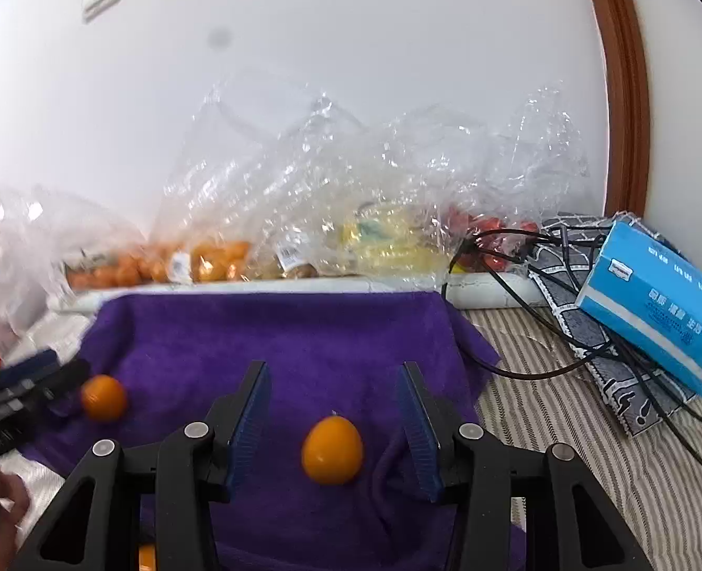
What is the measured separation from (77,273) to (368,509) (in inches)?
19.45

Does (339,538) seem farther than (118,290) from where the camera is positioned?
No

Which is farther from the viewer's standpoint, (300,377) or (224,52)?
(224,52)

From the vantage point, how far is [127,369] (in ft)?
0.798

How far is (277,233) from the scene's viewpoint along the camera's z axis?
1.116ft

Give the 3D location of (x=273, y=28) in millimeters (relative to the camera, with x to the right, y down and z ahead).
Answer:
(-93, -330, 307)

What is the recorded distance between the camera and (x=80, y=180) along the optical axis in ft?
1.320

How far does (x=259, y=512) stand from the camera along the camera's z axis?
0.453 ft

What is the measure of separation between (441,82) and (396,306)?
299 mm

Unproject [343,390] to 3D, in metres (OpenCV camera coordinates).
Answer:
(-0.004, 0.072, 0.213)

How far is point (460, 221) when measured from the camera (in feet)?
0.960

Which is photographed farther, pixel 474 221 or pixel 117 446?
pixel 474 221

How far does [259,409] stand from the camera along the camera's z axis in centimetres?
9.4

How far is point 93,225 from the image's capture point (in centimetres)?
33.6

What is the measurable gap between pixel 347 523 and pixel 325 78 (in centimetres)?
43.5

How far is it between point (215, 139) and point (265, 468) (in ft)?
1.097

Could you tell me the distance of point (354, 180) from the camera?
0.330m
